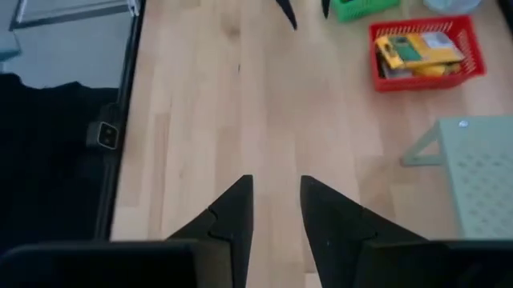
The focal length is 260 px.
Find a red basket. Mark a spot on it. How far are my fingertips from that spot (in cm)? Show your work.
Where the fingertips would meet: at (280, 187), depth: about 10.9 cm
Red basket: at (454, 26), depth: about 42.3 cm
Ahead = object depth - fingertip depth = 42.3 - 10.9 = 31.4 cm
Right of the fingertips: about 31.7 cm
Down from the fingertips: about -21.0 cm
Total distance = sqrt(ahead^2 + right^2 + down^2) = sqrt(31.4^2 + 31.7^2 + (-21.0)^2) = 49.3 cm
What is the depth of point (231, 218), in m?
0.067
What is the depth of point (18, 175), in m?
0.553
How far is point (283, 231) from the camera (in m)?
0.404
